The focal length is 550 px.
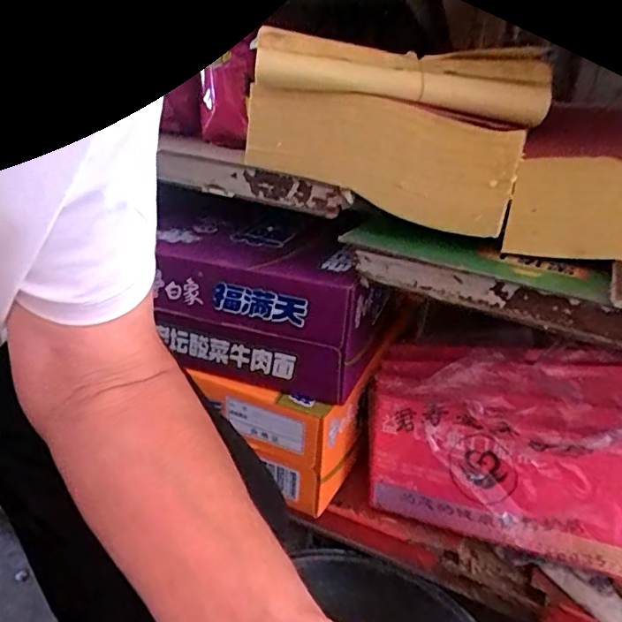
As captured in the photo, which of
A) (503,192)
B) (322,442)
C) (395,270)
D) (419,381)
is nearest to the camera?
(503,192)

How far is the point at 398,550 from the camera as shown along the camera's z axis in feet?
2.299

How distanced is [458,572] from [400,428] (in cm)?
19.0

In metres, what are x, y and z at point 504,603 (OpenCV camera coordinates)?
(0.232, 0.350, 0.662)

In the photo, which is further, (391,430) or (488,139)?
(391,430)

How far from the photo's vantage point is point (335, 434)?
0.675 meters

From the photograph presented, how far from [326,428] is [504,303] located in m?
0.252

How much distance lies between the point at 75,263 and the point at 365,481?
0.581 m

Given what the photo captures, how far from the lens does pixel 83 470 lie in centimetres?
25.9

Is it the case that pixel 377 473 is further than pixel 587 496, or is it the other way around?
pixel 377 473

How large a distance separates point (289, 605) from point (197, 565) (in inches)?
1.59

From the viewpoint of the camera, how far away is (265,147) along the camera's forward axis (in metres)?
0.582

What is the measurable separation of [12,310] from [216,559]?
5.90 inches

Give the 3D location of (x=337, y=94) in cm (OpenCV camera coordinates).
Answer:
(2.6, -21.5, 55.2)

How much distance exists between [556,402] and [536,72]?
35.9 centimetres

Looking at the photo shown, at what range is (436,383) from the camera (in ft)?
2.291

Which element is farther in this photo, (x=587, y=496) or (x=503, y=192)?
(x=587, y=496)

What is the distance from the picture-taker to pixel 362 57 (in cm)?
52.7

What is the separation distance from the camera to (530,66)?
54.3 cm

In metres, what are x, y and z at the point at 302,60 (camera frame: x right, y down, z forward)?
(-0.008, -0.239, 0.529)

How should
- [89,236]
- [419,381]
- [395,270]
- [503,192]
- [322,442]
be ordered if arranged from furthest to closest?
[419,381]
[322,442]
[395,270]
[503,192]
[89,236]

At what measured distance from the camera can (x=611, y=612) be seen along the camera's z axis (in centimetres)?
60.6

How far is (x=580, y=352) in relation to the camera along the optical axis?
2.240ft
